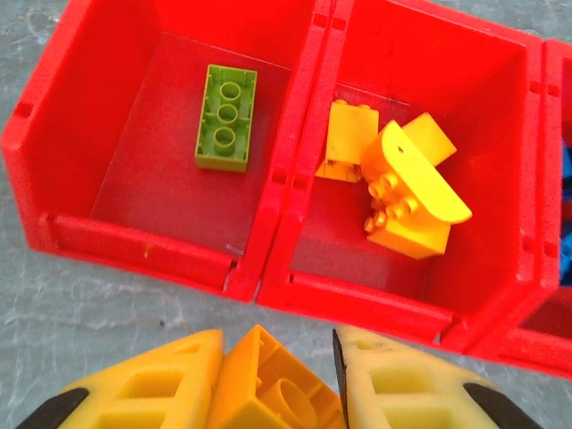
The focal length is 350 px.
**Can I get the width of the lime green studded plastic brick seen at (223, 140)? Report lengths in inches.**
1.3 in

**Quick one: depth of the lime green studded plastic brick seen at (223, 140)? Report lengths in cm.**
22.6 cm

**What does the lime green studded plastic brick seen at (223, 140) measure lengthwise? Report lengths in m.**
0.066 m

